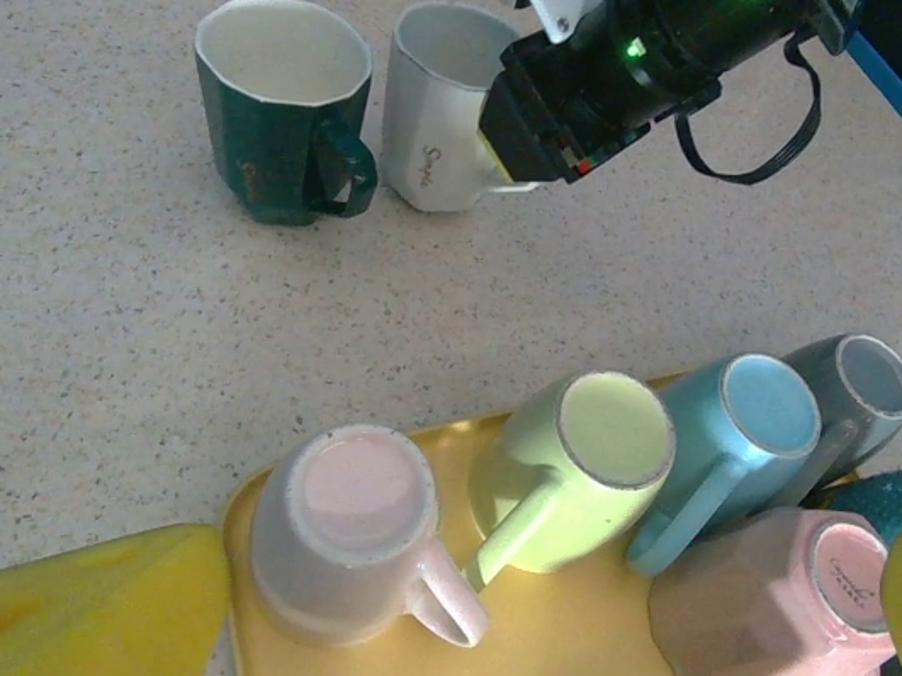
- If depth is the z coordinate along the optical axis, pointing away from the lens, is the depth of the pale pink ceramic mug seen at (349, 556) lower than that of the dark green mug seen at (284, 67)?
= yes
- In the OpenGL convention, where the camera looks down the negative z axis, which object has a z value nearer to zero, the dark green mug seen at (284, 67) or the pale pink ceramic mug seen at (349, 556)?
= the pale pink ceramic mug
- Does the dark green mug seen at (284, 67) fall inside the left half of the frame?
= yes
